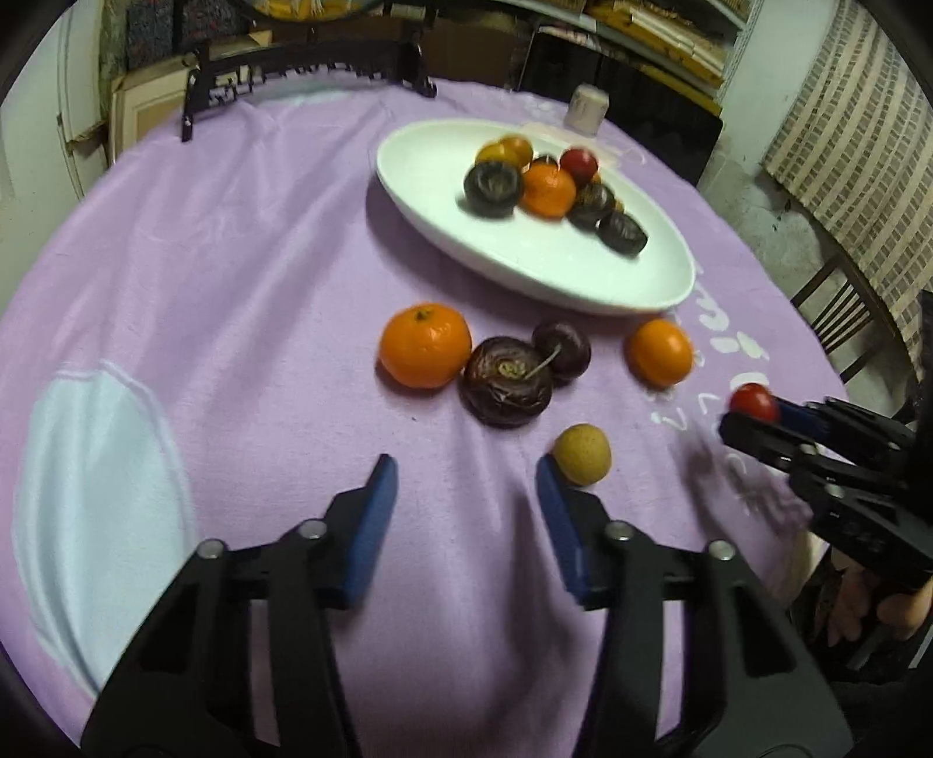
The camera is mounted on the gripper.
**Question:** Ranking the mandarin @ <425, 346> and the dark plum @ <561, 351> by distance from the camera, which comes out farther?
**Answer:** the dark plum

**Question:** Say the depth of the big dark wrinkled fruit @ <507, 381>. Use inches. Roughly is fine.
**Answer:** 6 in

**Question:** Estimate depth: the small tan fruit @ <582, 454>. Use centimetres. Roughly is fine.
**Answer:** 14 cm

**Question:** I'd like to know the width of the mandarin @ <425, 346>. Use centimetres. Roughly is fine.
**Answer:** 4 cm

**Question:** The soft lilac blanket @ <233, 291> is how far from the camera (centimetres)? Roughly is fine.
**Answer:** 15 cm

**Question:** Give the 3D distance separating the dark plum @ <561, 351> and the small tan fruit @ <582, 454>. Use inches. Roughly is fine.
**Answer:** 2 in

